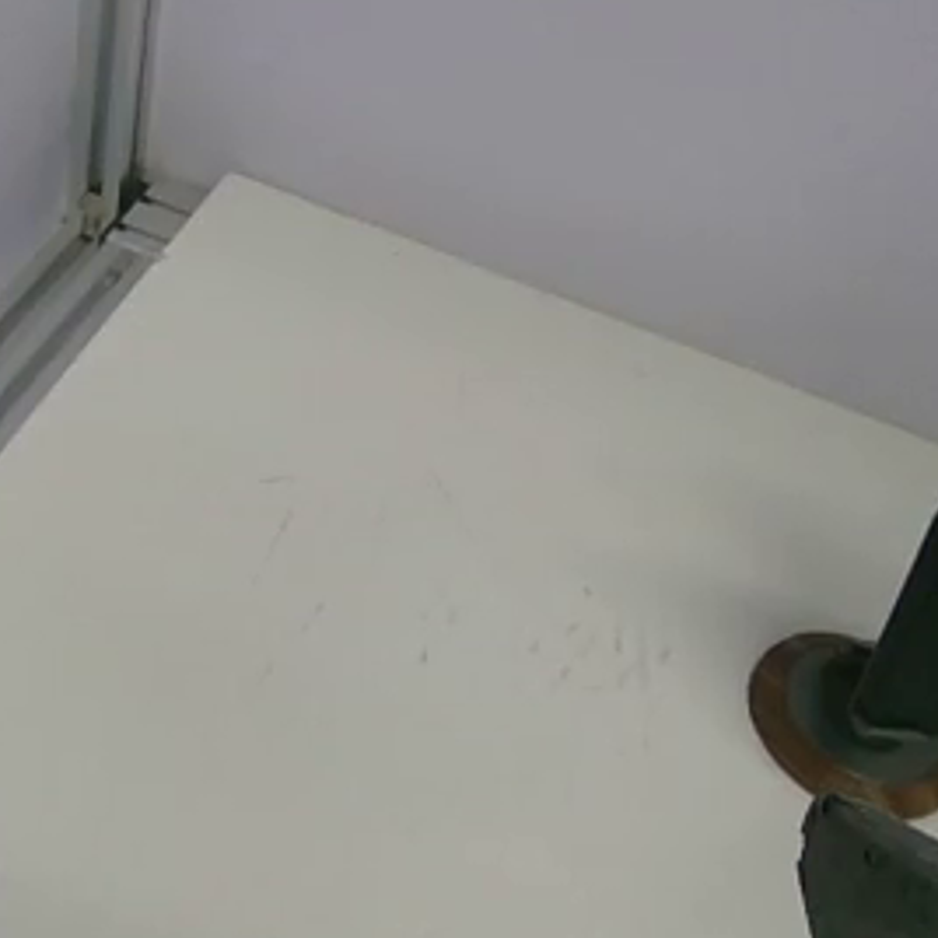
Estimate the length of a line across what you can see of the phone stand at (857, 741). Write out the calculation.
Real size ≈ 8.8 cm
Opposite edges: (773, 652), (924, 813)
Size in the image = √((924 − 773)² + (813 − 652)²) = 221 px
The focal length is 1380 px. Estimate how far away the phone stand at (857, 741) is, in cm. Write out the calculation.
Depth = focal length × real size ÷ size in the image = 1380 × 8.8 ÷ 221 = 55.0 cm
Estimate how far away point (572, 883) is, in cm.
49.1
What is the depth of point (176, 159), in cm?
73.2
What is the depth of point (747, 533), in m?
0.636
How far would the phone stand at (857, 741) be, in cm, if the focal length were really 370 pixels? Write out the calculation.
Depth = focal length × real size ÷ size in the image = 370 × 8.8 ÷ 221 = 14.7 cm
